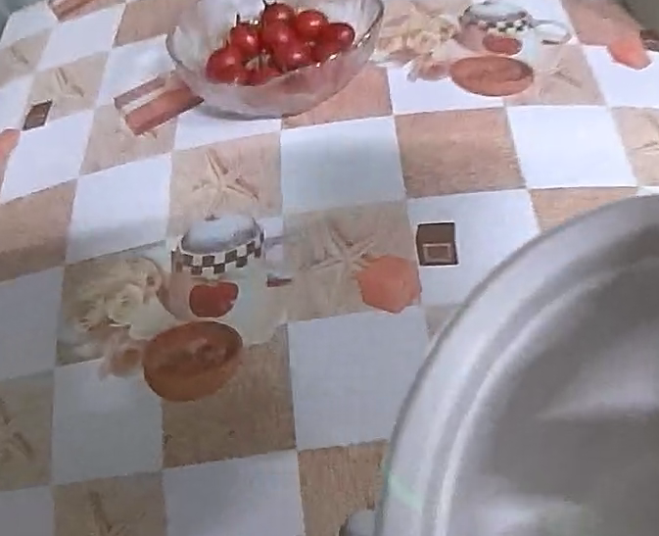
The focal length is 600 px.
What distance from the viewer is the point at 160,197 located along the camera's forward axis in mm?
334

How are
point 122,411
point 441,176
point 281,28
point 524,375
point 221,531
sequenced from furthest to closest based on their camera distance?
point 281,28
point 441,176
point 122,411
point 221,531
point 524,375

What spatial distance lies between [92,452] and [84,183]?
166 mm

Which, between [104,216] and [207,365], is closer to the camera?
[207,365]

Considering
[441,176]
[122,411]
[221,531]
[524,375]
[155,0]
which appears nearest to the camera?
[524,375]

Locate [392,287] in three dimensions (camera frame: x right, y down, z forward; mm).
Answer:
(29, 9, 285)

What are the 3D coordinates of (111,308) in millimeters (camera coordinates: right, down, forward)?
(-115, 15, 303)

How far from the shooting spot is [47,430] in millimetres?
275

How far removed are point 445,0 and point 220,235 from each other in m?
0.230

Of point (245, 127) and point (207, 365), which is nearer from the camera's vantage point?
point (207, 365)

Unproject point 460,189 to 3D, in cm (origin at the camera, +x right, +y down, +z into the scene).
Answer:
(6.6, -4.2, 30.9)

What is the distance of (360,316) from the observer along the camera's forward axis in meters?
0.280

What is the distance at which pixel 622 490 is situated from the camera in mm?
112

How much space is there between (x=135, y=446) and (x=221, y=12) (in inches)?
10.49

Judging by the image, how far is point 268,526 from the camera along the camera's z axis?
0.238 metres

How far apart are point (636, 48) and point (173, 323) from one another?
1.107 feet

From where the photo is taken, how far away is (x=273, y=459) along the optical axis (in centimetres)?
25.2

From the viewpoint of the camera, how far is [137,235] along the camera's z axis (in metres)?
0.323

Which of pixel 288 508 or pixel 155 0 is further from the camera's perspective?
pixel 155 0

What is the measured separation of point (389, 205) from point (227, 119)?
12.0 cm

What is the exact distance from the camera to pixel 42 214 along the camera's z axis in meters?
0.345

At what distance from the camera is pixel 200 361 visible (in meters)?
0.280

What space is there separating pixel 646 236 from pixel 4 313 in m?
0.328
